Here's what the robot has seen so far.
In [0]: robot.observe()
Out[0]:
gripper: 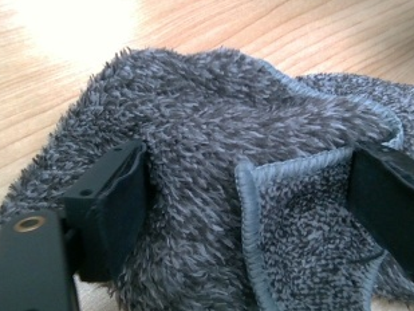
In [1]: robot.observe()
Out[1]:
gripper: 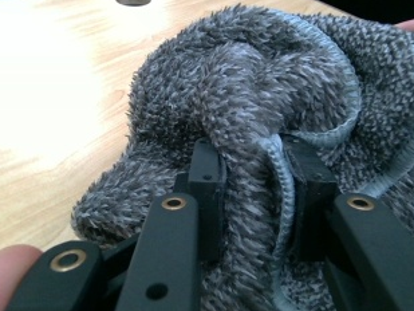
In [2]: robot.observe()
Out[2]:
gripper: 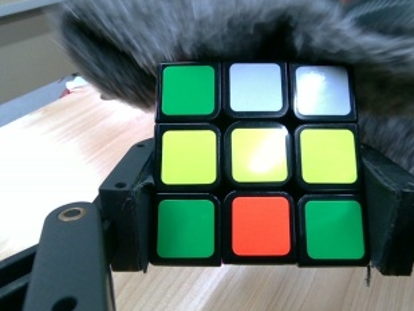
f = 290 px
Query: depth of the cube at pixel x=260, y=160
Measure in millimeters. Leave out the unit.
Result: 84
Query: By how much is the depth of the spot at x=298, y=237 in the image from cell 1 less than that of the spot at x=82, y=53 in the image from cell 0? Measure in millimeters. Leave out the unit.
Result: 81
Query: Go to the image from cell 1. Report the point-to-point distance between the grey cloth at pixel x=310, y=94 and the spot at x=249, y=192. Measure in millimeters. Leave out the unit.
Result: 39
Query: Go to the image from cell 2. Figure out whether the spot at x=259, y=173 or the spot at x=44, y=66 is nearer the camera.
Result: spot at x=259, y=173
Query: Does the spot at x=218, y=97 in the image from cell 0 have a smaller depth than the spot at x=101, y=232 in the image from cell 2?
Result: nope
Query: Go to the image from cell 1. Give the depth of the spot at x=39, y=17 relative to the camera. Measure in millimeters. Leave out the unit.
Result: 359
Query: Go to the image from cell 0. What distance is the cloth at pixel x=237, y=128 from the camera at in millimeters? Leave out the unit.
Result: 95
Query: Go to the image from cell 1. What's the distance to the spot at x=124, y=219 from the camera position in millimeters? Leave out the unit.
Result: 99
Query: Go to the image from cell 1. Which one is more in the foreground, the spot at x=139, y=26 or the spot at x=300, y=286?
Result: spot at x=300, y=286
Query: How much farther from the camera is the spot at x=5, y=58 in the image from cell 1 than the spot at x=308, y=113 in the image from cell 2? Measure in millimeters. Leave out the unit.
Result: 215
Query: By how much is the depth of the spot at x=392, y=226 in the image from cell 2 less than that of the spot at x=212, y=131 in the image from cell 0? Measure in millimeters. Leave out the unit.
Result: 26
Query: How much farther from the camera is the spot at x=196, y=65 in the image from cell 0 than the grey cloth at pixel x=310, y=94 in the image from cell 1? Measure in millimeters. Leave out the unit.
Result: 25
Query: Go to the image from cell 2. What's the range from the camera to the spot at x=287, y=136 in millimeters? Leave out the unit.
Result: 85
